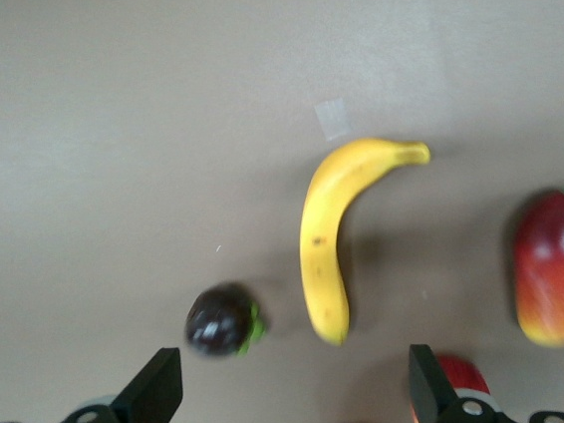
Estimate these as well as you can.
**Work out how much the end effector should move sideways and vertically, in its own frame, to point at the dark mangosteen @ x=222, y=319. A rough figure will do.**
Left: 0.08 meters, then down: 0.05 meters.

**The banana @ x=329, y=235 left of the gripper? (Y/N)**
N.

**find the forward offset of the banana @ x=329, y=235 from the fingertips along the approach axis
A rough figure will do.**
Roughly 0.15 meters.

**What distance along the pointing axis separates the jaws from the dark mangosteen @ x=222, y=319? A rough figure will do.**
Roughly 0.16 meters.

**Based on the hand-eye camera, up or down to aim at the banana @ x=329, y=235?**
Up.

